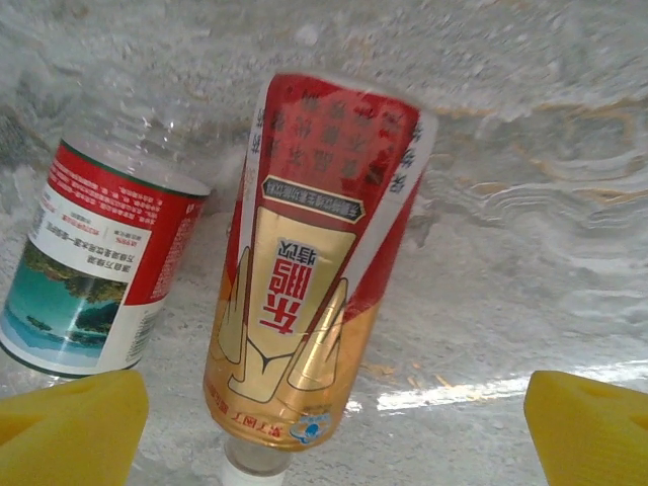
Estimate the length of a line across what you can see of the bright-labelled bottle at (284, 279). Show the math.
Actual size ≈ 6.0 cm
Endpoints: (226, 260), (377, 310)
Size in pixels = sqrt((377 - 226)^2 + (310 - 260)^2) = 159 px
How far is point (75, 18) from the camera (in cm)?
20.5
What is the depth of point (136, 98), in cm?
20.6
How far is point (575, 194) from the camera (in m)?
0.18
